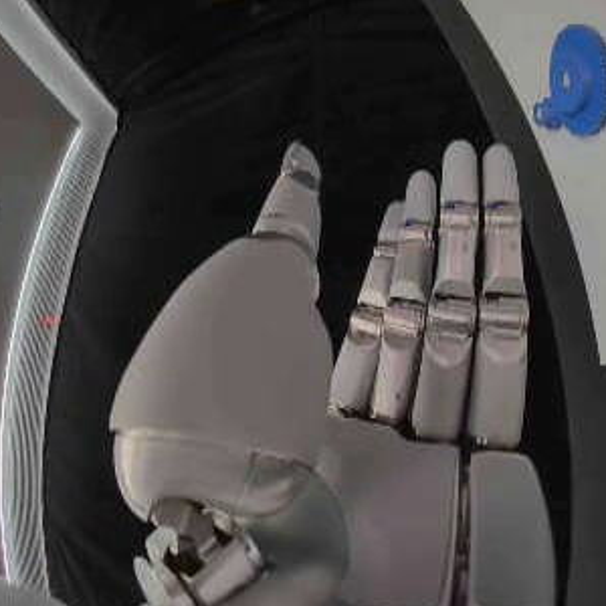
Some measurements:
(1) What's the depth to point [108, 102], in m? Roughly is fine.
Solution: 1.29 m
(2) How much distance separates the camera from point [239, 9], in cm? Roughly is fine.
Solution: 90 cm
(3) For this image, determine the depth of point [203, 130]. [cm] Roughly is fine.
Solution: 101 cm
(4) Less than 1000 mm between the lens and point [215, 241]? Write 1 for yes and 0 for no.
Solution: 1
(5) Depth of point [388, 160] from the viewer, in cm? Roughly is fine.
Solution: 68 cm
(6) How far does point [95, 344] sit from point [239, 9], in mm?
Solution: 1371 mm
